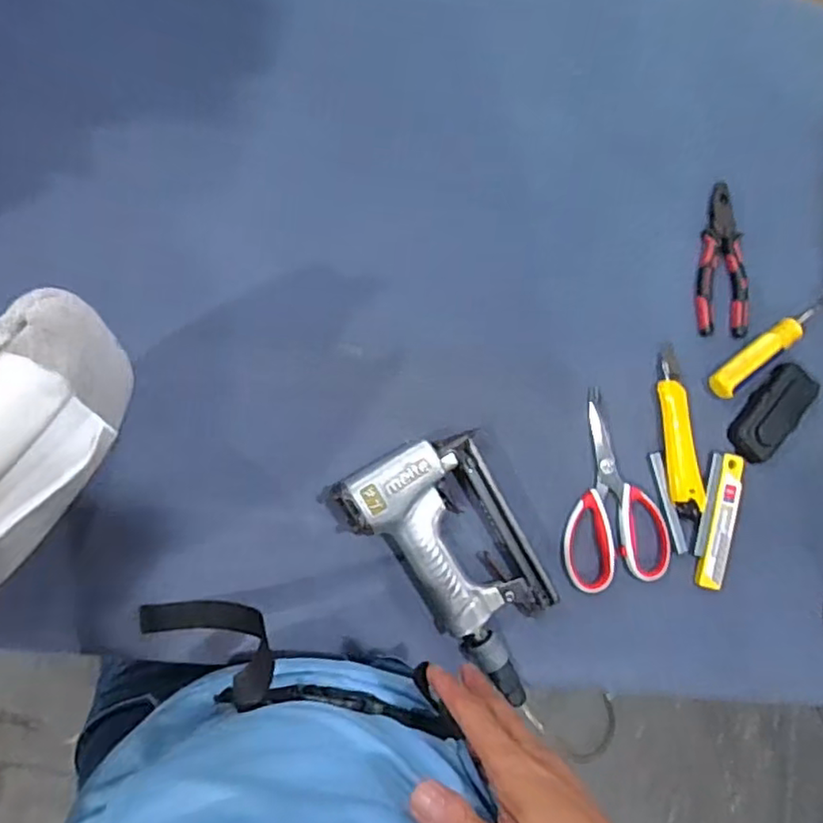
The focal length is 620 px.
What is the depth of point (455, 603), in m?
0.523
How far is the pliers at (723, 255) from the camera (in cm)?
63.3
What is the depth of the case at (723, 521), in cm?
61.8
